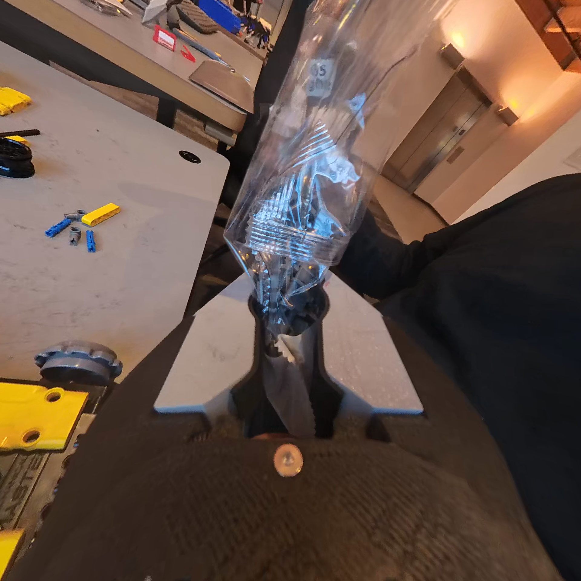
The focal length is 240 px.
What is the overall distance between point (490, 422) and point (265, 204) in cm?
18.7

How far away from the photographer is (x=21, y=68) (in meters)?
0.333

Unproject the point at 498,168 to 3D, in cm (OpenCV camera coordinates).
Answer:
(394.2, -232.0, 461.9)

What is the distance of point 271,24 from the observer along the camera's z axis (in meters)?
4.526

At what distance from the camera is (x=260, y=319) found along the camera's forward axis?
10.5 centimetres

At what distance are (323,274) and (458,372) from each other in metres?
0.150

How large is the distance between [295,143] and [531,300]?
0.201m

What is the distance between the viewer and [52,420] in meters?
0.107

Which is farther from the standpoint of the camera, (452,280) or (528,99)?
(528,99)

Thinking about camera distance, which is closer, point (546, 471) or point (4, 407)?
point (4, 407)

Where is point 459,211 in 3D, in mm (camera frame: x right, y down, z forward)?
(3364, -1575, 4852)

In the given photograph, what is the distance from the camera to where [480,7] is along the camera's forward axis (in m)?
4.038

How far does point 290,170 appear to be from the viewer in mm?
93

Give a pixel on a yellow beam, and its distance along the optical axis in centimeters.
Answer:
(101, 215), 23.1 centimeters

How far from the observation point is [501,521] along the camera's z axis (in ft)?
0.148

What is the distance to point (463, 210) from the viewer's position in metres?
4.748

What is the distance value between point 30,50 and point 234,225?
23.93 inches

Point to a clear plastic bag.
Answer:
(301, 188)
